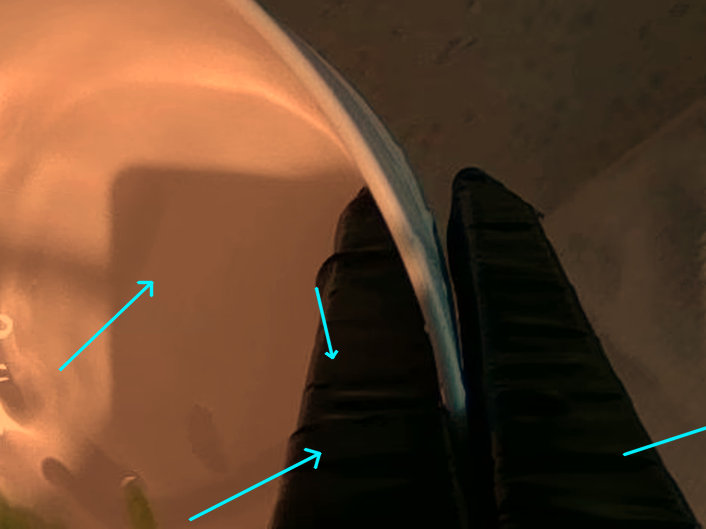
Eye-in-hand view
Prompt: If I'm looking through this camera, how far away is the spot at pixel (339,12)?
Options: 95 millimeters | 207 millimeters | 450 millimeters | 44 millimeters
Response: 207 millimeters

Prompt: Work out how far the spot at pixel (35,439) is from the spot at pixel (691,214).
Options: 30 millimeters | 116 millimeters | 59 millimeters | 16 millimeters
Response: 116 millimeters

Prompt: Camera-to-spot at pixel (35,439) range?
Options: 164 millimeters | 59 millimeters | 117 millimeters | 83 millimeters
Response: 164 millimeters

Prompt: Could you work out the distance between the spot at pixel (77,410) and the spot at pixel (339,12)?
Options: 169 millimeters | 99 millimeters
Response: 99 millimeters

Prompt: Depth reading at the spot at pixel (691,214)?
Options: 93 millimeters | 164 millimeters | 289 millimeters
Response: 164 millimeters

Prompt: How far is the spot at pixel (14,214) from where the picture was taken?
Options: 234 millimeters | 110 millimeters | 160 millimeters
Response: 160 millimeters

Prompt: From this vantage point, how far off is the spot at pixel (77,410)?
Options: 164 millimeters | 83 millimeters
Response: 164 millimeters

